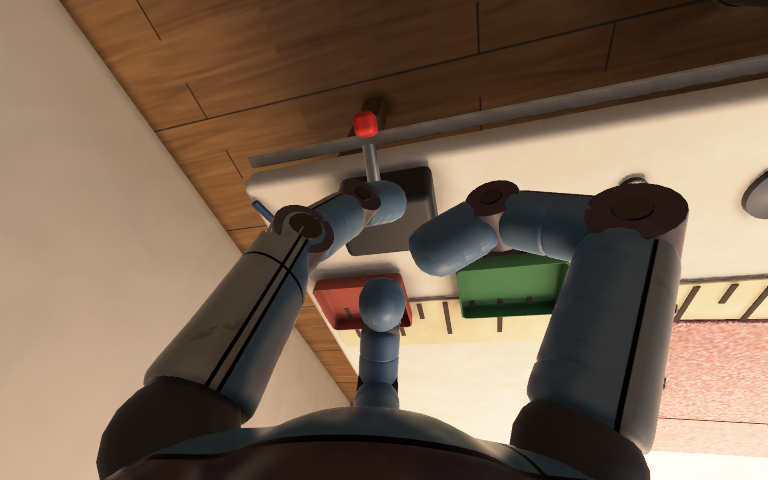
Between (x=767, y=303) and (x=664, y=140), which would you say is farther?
(x=767, y=303)

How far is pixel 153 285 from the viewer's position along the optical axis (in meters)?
1.134

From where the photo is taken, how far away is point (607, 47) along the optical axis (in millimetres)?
886

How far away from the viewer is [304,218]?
8.4 cm

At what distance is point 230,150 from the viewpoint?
1.233 meters

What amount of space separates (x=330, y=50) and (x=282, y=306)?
1101 mm

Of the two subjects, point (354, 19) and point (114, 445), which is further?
point (354, 19)

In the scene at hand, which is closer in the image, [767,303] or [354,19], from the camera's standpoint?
[767,303]

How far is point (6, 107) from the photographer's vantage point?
802 mm

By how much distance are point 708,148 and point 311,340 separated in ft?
7.155

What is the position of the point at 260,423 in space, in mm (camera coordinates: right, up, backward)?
(-662, -984, -1617)

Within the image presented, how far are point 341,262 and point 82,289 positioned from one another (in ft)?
3.032

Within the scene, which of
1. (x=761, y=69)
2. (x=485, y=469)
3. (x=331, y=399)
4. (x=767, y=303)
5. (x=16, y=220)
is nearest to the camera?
(x=485, y=469)

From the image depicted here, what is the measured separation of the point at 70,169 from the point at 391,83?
1036 mm

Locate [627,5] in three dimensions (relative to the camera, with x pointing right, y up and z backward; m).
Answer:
(0.663, 0.639, -0.822)

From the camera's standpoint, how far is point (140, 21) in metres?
0.965

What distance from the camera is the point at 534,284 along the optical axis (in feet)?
1.733

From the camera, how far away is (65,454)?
840 millimetres

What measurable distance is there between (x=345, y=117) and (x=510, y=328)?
88.5 cm

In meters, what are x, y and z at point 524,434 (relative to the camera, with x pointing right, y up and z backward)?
(0.023, -0.032, -0.049)

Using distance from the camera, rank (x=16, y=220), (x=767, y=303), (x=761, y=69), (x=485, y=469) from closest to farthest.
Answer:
(x=485, y=469) < (x=761, y=69) < (x=767, y=303) < (x=16, y=220)

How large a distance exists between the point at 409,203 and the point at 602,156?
0.829 ft

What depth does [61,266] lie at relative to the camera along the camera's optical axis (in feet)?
2.878
